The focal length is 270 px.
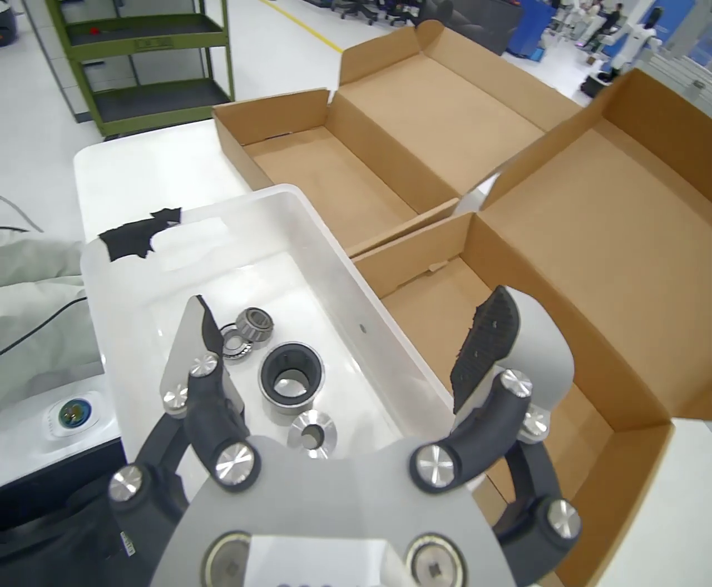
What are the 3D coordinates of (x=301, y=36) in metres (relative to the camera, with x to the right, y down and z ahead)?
(-0.411, -2.265, 2.314)

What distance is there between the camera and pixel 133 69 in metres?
1.228

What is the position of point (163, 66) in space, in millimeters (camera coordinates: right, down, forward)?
(-952, -1127, 1289)

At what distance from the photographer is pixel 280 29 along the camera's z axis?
233.3cm

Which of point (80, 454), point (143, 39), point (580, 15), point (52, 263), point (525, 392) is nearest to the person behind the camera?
point (525, 392)

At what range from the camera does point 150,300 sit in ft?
0.936

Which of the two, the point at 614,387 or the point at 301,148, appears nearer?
the point at 614,387

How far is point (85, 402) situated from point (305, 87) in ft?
6.742

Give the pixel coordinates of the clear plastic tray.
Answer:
(328,234)

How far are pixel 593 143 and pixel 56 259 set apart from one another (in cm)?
87.3

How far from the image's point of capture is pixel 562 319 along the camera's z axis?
0.957 feet

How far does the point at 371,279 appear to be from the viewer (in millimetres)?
297

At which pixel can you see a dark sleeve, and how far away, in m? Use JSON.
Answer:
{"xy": [290, 378], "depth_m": 0.267}

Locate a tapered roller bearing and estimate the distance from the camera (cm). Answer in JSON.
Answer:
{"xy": [253, 321], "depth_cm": 26.2}

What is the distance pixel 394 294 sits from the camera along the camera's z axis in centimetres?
33.5

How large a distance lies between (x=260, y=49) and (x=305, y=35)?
24.53 inches

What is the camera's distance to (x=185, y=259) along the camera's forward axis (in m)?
0.271

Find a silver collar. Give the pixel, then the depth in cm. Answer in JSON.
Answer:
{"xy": [312, 430], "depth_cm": 21.1}

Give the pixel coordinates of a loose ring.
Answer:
(233, 342)

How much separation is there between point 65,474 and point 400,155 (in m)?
0.741

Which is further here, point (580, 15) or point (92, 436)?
point (580, 15)

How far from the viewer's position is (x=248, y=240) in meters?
0.301
